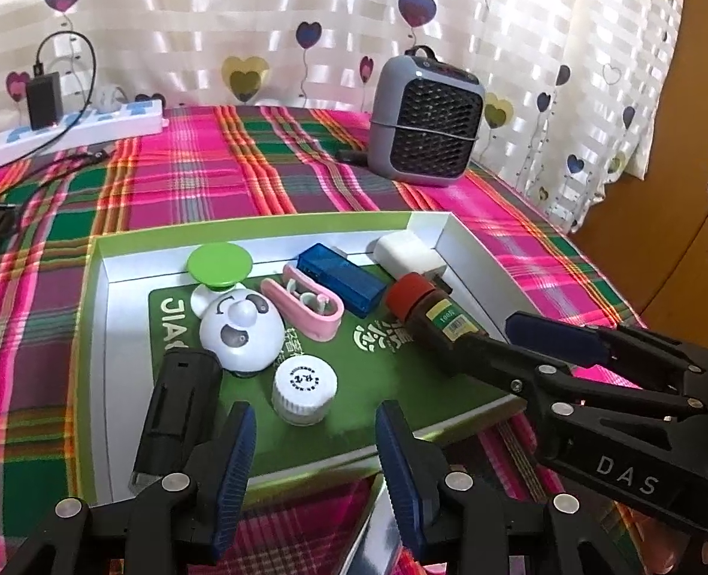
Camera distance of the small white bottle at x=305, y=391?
It's about 14.6 centimetres away.
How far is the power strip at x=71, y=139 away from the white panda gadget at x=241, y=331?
I'd say 35.7 centimetres.
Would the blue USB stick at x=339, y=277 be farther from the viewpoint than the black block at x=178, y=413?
yes
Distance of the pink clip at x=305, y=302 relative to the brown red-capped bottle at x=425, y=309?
6.4 centimetres or so.
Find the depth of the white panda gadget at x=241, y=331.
Roughly 16.0 centimetres.
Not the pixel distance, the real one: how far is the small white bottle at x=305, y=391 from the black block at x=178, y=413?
My estimate is 5.2 centimetres.
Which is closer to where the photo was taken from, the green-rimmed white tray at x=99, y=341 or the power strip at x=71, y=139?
The green-rimmed white tray, by the look of it.
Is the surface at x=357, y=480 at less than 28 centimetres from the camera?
yes
